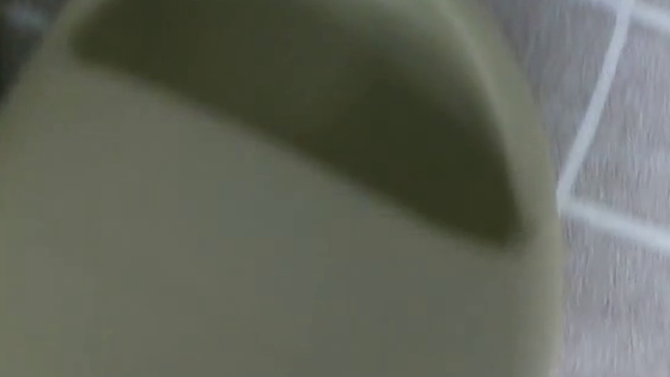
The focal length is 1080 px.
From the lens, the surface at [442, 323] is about 16.2cm away.
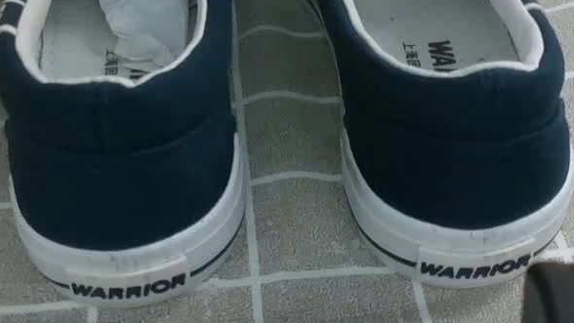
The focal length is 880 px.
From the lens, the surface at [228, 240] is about 27.4cm away.
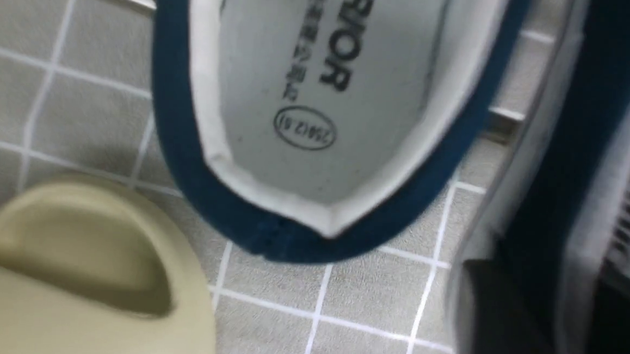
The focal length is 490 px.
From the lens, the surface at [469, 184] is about 23.6cm away.
